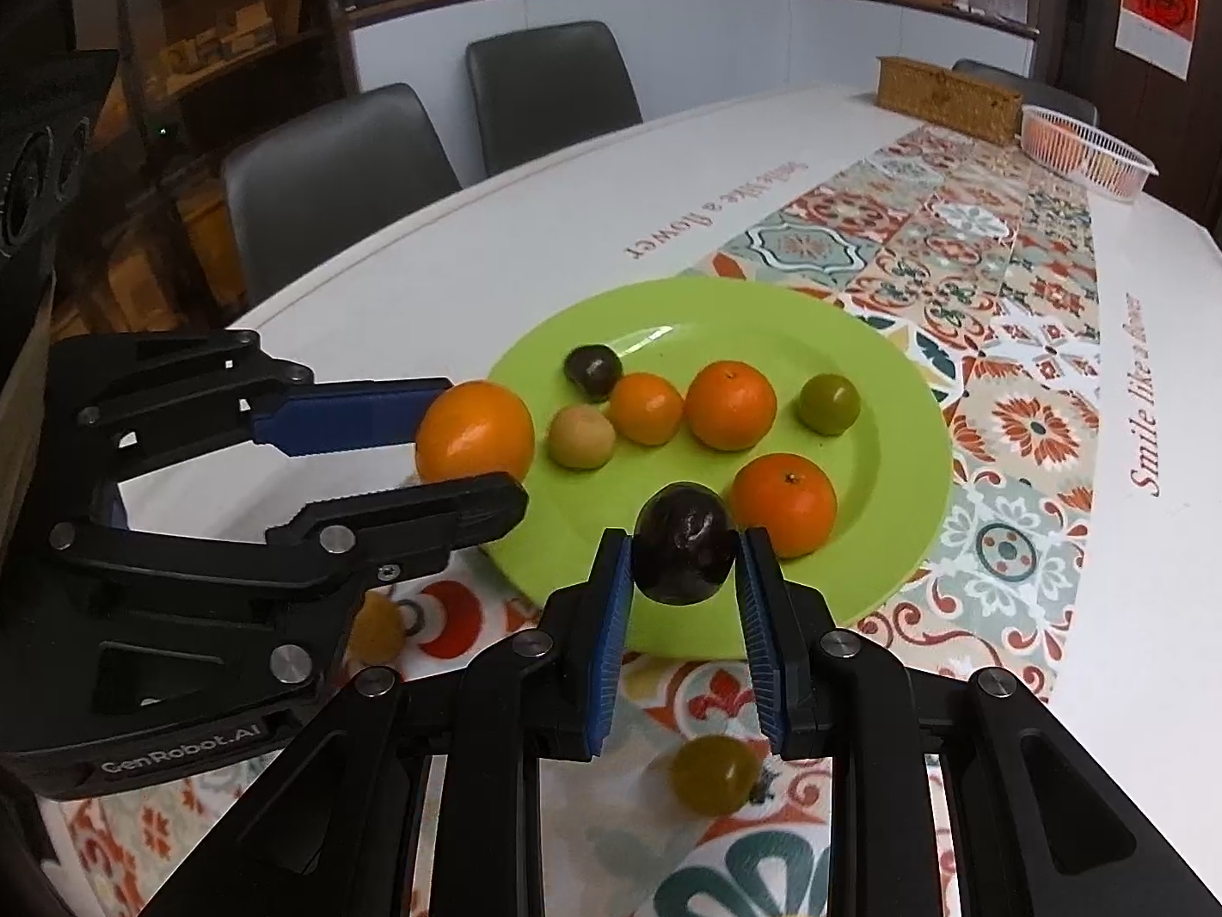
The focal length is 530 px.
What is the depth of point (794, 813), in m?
0.130
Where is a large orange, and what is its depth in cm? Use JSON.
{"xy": [474, 431], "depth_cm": 11.9}
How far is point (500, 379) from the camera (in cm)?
24.8
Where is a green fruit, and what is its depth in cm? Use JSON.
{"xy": [714, 773], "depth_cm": 12.4}
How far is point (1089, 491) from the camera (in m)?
0.216
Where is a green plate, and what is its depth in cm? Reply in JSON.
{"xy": [899, 461], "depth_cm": 21.5}
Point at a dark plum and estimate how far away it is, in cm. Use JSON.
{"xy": [684, 543], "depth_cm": 11.1}
